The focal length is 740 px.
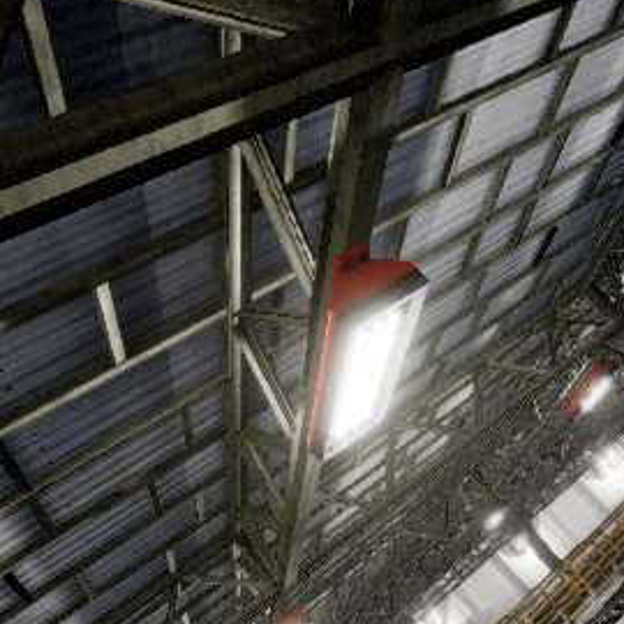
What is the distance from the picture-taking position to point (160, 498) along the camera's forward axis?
7759mm

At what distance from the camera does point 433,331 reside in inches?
382

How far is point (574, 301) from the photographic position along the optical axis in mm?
13316

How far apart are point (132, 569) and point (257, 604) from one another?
1688mm

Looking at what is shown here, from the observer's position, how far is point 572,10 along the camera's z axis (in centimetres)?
640

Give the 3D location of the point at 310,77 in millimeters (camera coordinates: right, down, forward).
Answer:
(30, -842, 3117)

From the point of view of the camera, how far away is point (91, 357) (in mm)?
5482

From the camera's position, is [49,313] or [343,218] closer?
[343,218]

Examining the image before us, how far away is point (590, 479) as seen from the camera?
44644 mm

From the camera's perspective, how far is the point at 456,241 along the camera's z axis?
26.5 feet

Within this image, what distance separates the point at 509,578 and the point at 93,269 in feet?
133

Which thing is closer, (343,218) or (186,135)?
(186,135)

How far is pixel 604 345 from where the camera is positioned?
1232 centimetres

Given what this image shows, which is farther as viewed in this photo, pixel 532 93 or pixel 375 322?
pixel 532 93

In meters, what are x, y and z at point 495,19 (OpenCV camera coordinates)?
(0.87, -1.28, 3.66)

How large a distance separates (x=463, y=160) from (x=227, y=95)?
4465mm

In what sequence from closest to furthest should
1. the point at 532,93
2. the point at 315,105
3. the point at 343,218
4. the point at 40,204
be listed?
the point at 40,204 → the point at 315,105 → the point at 343,218 → the point at 532,93

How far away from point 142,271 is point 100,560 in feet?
13.1

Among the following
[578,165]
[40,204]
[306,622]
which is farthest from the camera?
[306,622]

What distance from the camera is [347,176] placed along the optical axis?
3916 millimetres

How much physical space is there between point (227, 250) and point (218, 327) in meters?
1.05

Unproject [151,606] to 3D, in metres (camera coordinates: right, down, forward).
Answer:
(-2.17, 4.01, 9.91)

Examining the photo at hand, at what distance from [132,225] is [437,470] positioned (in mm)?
6885
